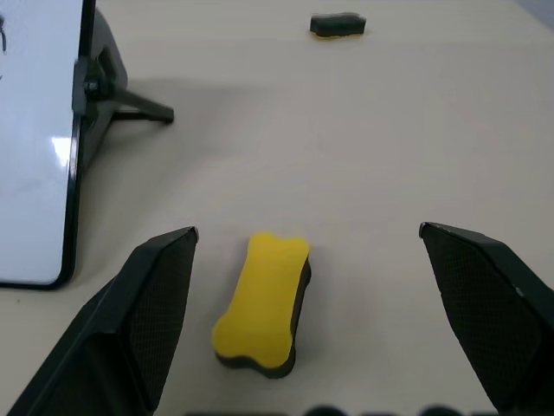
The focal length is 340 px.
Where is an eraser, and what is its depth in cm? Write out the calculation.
Position in the image: (262, 303)
Edge pixels: (249, 367), (274, 235)
Size in the image = √((274 - 249)² + (367 - 235)²) = 134 px
Physical size ≈ 6.2 cm
Distance = focal length × physical size / size in the image = 340 × 6.2 / 134 = 15.7 cm
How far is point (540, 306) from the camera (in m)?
0.060
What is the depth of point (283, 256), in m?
0.167
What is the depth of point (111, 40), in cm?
22.3
